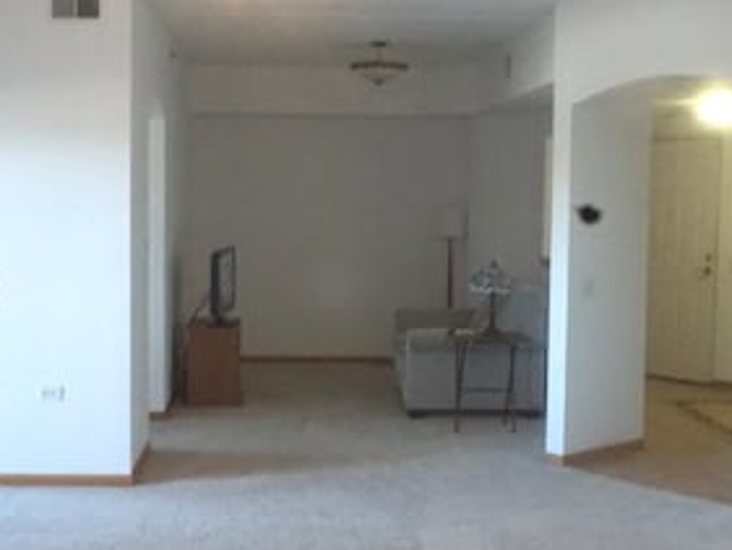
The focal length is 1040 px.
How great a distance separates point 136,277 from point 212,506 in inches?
53.1

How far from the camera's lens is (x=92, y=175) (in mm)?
5508

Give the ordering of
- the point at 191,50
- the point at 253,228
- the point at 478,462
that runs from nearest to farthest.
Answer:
the point at 478,462 < the point at 191,50 < the point at 253,228

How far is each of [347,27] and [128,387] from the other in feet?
9.83

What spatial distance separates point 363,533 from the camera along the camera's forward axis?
490 cm

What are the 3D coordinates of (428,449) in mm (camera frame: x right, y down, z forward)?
(387, 1096, 6524)

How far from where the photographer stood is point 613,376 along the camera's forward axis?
6516mm

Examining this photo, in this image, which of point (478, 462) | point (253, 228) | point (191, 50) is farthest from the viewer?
point (253, 228)

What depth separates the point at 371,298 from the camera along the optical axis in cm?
1020

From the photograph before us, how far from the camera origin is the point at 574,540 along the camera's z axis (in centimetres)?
488

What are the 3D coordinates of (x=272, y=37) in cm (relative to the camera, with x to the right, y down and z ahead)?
(-70, -176, 770)

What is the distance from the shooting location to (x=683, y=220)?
9.25 meters

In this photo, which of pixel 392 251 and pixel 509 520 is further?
pixel 392 251

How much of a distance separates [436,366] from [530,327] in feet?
2.76

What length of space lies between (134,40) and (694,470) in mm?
4043

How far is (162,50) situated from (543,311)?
3.27 meters

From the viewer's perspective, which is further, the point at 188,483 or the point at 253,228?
the point at 253,228

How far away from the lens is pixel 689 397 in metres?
8.47

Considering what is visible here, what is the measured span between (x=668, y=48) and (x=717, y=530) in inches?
98.5

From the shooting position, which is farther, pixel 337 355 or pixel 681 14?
pixel 337 355

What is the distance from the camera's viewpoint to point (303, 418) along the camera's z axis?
742 centimetres

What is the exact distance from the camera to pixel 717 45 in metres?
5.43

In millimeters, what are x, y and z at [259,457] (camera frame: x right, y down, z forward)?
(-652, 1108, 6269)
